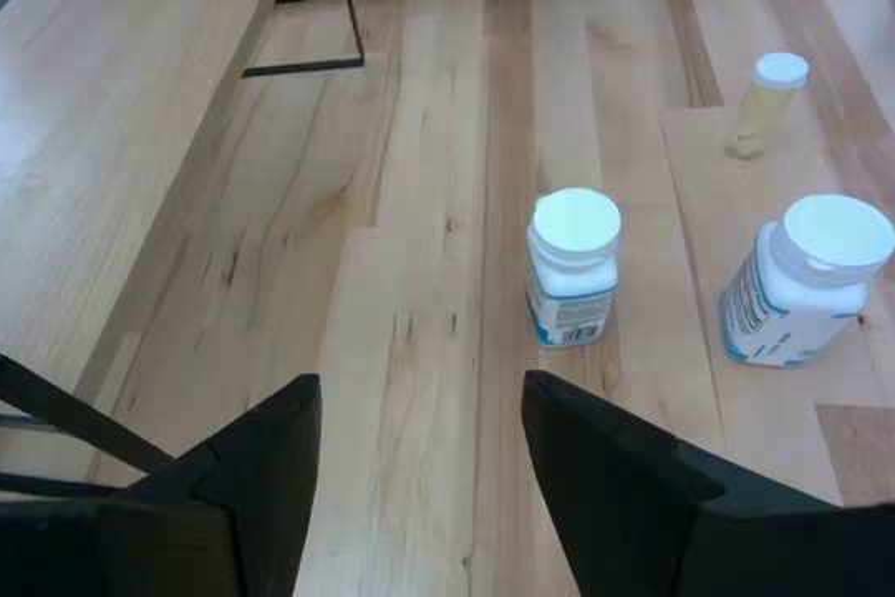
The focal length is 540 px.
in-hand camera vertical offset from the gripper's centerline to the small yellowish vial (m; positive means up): 0.08
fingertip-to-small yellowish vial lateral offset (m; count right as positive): 0.22
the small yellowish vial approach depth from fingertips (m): 0.23
